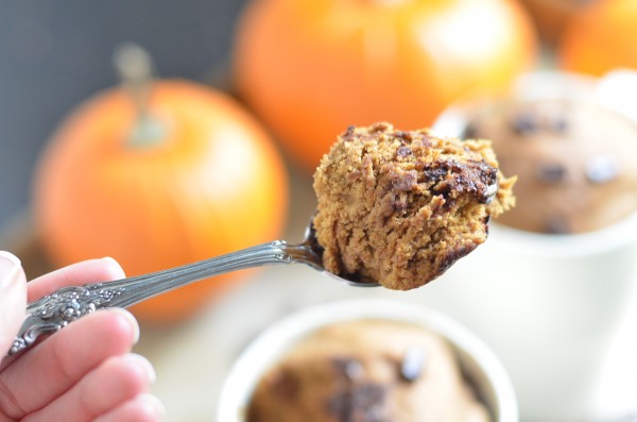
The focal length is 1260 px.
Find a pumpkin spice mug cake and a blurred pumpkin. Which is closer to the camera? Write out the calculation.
Pumpkin spice mug cake: pixel (406, 203), depth ≈ 32.1 cm
Blurred pumpkin: pixel (159, 186), depth ≈ 48.7 cm
Compare the depths: 32.1 < 48.7
Answer: pumpkin spice mug cake
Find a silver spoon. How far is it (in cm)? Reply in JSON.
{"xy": [158, 284], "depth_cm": 33.3}
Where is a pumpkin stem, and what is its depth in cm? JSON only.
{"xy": [138, 93], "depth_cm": 49.1}
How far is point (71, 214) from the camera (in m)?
0.489
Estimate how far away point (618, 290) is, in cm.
41.7
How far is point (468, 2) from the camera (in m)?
0.520
